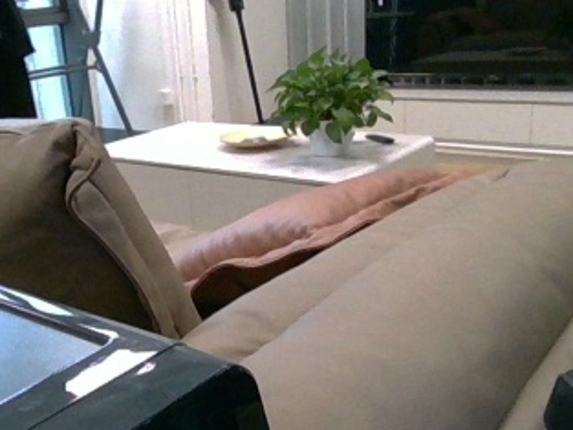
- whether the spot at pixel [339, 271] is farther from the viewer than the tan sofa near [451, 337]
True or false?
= True.
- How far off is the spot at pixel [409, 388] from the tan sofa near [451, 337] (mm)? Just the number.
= 96
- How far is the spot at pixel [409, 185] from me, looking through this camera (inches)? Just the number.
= 48.6
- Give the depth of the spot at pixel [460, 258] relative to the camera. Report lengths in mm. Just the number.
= 760
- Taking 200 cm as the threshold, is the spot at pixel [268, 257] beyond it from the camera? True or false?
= False.
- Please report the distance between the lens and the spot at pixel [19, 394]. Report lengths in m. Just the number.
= 0.265
